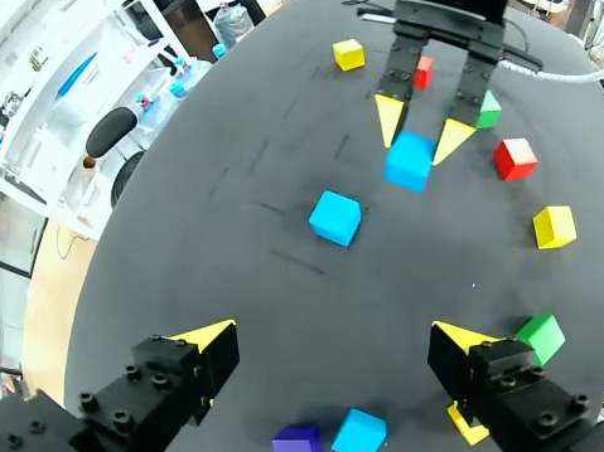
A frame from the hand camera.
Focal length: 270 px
Find the distance between the point at (295, 58) and the camera. (Unit: metres) Roughly is fine. Return JSON.

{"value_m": 0.34}

Which has the larger depth value, the point at (470, 47) or the point at (336, 106)? Return JSON.

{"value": "point at (336, 106)"}

i need the depth for the point at (163, 215)
(Unit: metres) Roughly is fine. Return JSON.

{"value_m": 0.30}

How far away from the viewer does the point at (294, 156) sit? (Unit: metres) Roughly is fine. Return JSON.

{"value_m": 0.27}

Is the point at (520, 154) or is the point at (396, 24) the farther one from the camera? Return JSON.

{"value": "point at (520, 154)"}

